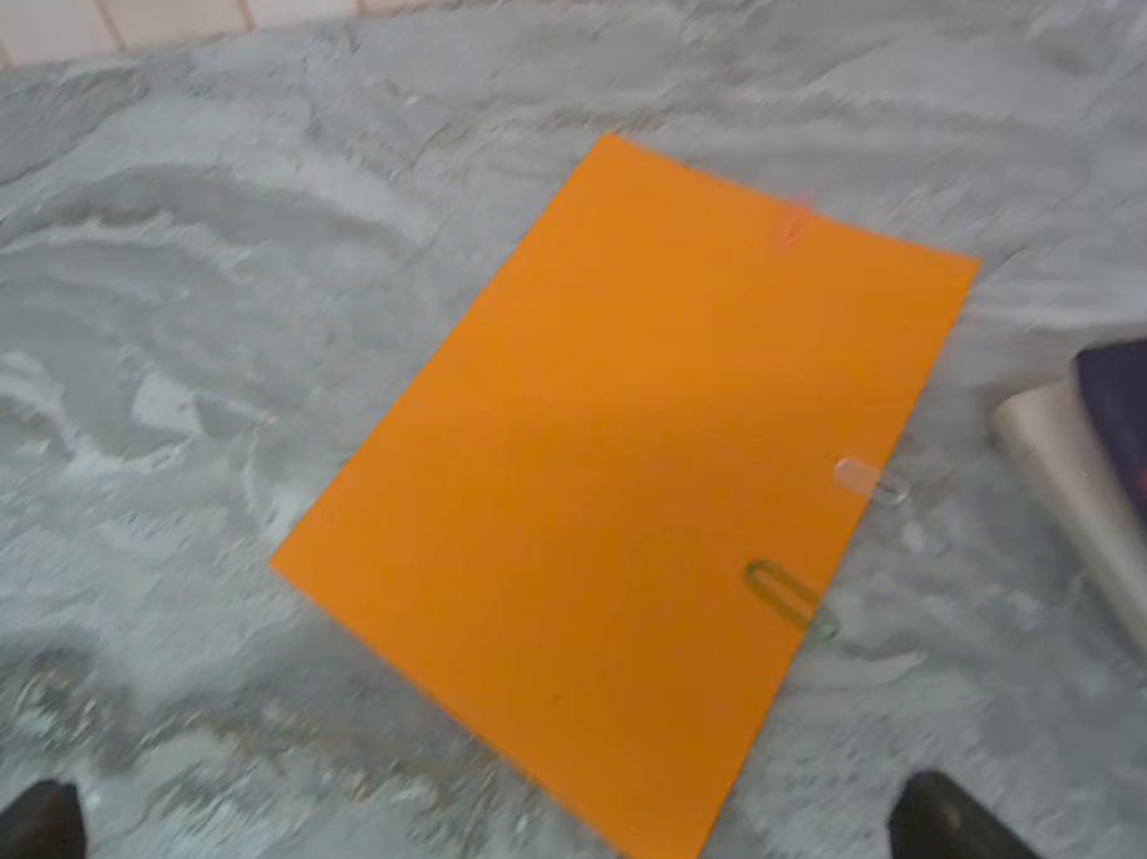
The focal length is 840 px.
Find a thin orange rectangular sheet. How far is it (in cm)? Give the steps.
Pixel: (697, 345)
Edges: (475, 731), (738, 185)
Apparent size = sqrt((738 - 475)**2 + (731 - 185)**2) = 606 px
Actual size ~ 22.4 cm
Depth = focal length * actual size / apparent size = 840 * 22.4 / 606 = 31.0 cm
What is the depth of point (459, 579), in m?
0.270
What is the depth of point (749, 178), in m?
0.356
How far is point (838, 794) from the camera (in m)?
0.222
